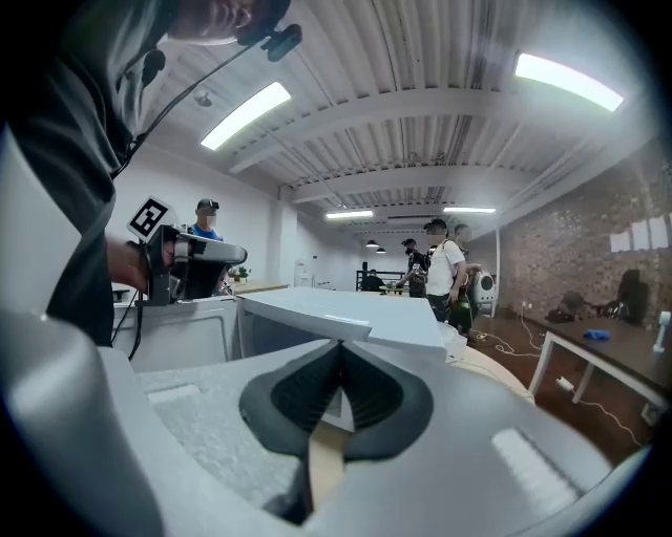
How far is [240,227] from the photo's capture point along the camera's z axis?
2.611m

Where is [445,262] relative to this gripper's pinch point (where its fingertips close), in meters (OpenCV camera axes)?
(1.062, -0.082, 1.319)

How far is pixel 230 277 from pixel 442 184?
4.025 meters

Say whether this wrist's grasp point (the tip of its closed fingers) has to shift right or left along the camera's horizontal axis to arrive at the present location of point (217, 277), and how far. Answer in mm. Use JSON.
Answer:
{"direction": "left", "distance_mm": 168}

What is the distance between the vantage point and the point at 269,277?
11.109 feet

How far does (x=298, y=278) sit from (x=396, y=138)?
3635mm

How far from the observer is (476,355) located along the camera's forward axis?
480 mm

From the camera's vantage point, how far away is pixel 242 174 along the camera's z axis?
243.1 centimetres

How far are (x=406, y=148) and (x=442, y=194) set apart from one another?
199.5cm

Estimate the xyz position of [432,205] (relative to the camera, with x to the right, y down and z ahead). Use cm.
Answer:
(258.4, -171.3, 396.8)

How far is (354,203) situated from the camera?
4.408m

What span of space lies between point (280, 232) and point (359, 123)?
8.360 feet

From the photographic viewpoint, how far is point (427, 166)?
2.388 m

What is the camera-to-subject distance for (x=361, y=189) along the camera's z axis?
9.537 feet

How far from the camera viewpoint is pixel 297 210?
390.8 cm

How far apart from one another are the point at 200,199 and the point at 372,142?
2.760m

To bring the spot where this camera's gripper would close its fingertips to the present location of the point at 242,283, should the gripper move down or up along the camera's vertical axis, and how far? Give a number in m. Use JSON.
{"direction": "down", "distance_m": 0.236}

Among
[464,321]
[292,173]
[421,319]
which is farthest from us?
[292,173]

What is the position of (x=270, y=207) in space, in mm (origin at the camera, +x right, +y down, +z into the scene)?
(-1541, -1290, 3216)

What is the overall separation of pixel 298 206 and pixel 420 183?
9.483 ft

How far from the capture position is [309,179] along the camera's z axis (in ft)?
10.379

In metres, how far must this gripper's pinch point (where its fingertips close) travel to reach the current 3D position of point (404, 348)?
0.107

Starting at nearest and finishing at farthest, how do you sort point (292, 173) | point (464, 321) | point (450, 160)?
1. point (464, 321)
2. point (450, 160)
3. point (292, 173)

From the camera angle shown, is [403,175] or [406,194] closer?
[403,175]

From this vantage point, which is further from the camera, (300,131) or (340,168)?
(340,168)

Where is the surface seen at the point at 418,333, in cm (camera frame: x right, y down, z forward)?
(10.3, 8.9, 18.8)

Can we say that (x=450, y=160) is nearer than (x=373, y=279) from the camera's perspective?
Yes
